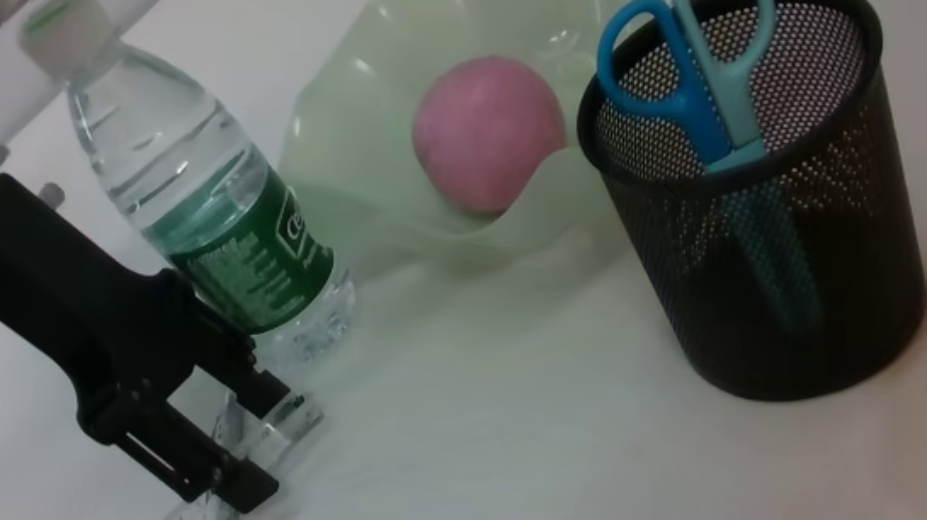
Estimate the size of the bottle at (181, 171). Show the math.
Actual span ≈ 17.9 cm
Edges: (48, 4), (325, 350)
Apparent span = √((325 − 48)² + (350 − 4)²) = 443 px
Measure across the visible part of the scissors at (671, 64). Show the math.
Actual span ≈ 4.4 cm
Edges: (597, 58), (750, 71)
Apparent span = √((750 − 597)² + (71 − 58)²) = 154 px
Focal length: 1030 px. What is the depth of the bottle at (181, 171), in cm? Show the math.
Distance from the camera = focal length × actual span ÷ apparent span = 1030 × 17.9 ÷ 443 = 41.6 cm
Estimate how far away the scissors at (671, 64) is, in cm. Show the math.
Distance from the camera = focal length × actual span ÷ apparent span = 1030 × 4.4 ÷ 154 = 29.4 cm
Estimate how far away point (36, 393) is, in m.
0.569
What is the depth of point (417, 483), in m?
0.392
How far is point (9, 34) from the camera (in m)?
0.803
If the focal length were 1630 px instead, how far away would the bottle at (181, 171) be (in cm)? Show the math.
Distance from the camera = focal length × actual span ÷ apparent span = 1630 × 17.9 ÷ 443 = 65.9 cm
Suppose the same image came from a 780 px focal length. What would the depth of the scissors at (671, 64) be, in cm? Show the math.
Distance from the camera = focal length × actual span ÷ apparent span = 780 × 4.4 ÷ 154 = 22.3 cm
